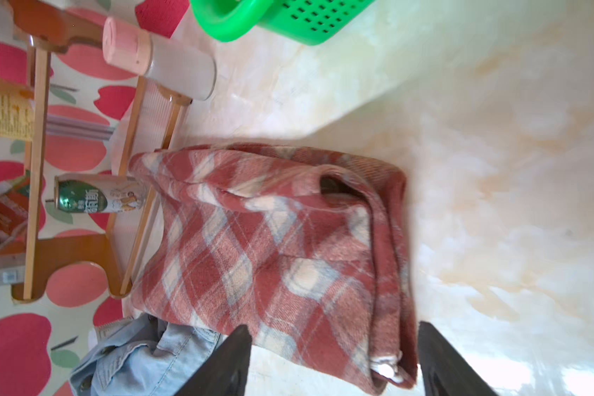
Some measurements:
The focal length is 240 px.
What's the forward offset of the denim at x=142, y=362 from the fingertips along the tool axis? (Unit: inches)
The denim at x=142, y=362: 5.5 in.
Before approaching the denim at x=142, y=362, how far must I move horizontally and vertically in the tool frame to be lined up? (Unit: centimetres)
The in-plane displacement from the gripper axis to the denim at x=142, y=362 amounts to 26.5 cm to the left and 24.6 cm down.
